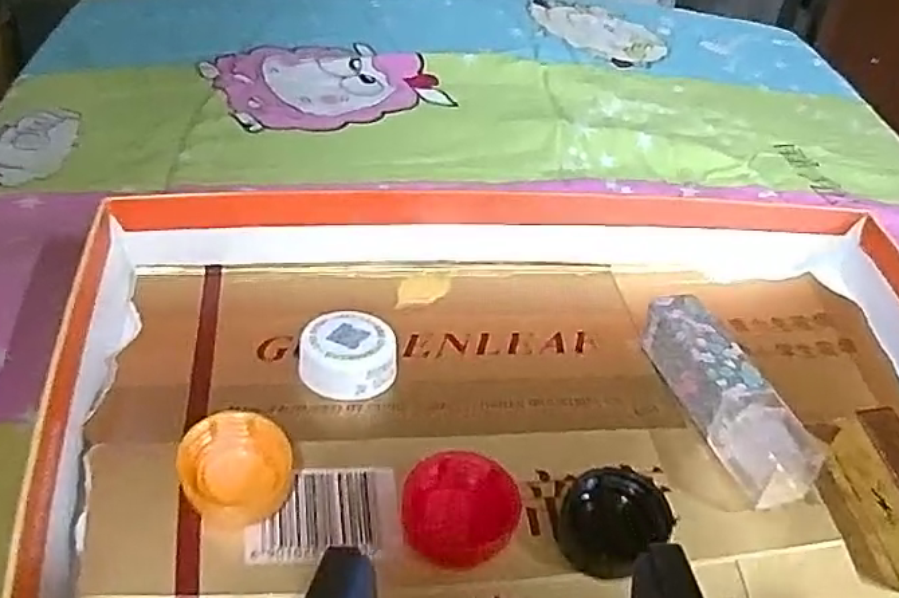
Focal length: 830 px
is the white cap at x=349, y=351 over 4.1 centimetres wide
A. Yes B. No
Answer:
B
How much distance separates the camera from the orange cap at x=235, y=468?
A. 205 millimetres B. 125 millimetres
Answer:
A
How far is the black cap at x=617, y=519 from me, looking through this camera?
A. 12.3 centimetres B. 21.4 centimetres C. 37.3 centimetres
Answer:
B
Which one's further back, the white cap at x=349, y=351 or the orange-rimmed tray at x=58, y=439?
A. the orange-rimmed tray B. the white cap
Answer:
B
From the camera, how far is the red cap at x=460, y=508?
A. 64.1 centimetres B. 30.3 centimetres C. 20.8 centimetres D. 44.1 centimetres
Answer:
C
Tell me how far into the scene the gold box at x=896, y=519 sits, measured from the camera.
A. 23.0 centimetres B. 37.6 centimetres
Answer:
A
